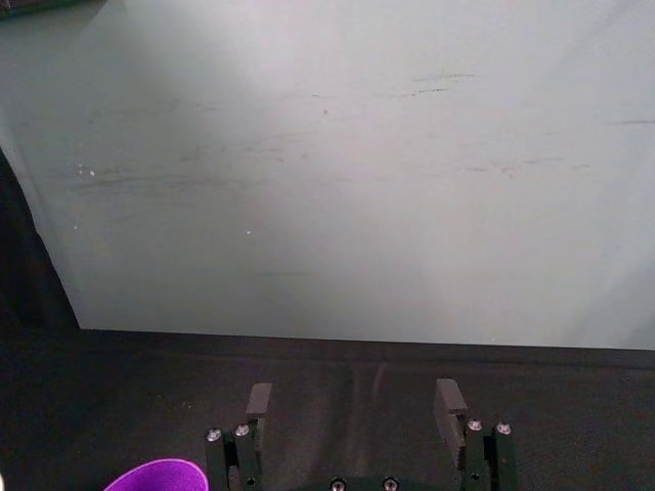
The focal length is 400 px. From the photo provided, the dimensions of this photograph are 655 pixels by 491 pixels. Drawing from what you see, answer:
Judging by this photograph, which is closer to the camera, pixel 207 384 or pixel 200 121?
pixel 207 384

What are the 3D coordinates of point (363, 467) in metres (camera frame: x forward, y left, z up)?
(0.332, -0.031, -0.184)

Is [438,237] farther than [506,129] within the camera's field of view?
Yes

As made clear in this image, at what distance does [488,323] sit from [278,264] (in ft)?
1.382

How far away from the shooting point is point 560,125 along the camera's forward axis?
0.603m

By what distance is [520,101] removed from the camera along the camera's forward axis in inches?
23.72

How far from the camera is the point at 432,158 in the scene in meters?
0.663

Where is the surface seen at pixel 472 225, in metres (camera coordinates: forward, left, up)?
(0.694, -0.251, 0.036)

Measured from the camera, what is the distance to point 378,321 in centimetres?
81.4

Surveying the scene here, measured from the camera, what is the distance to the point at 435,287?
75.8 centimetres

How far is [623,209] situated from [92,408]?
0.781 m

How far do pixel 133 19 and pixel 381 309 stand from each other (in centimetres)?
67.4

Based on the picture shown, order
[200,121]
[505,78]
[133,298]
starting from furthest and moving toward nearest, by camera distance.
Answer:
[133,298] → [200,121] → [505,78]

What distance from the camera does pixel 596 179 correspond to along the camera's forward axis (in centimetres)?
62.3

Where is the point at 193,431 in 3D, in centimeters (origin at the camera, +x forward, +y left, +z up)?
(38.5, 12.8, -17.8)

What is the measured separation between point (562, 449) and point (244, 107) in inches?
25.12

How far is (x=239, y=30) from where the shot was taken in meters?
0.639

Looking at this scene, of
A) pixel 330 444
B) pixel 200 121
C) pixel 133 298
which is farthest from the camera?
pixel 133 298

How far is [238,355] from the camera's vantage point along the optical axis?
0.469 metres

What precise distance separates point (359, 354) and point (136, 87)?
23.88 inches

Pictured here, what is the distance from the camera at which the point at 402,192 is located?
0.696 meters

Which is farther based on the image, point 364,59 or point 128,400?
point 364,59

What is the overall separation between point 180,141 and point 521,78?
0.576 metres
